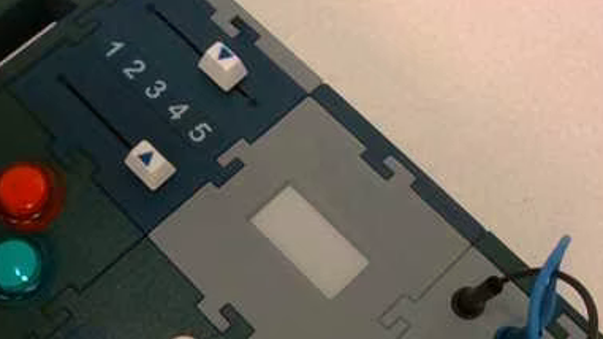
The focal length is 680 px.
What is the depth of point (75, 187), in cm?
29.2
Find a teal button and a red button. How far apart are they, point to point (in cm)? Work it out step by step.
Teal button: at (15, 259), depth: about 27.4 cm
Red button: at (27, 187), depth: about 28.2 cm
Gap in the image plane: about 3.0 cm
Depth gap = 28.2 - 27.4 = 0.8 cm
Straight-line distance = sqrt(gap in the image plane^2 + depth gap^2) = sqrt(3.0^2 + 0.8^2) = 3.1 cm
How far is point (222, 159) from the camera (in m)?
0.296
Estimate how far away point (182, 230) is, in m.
0.287
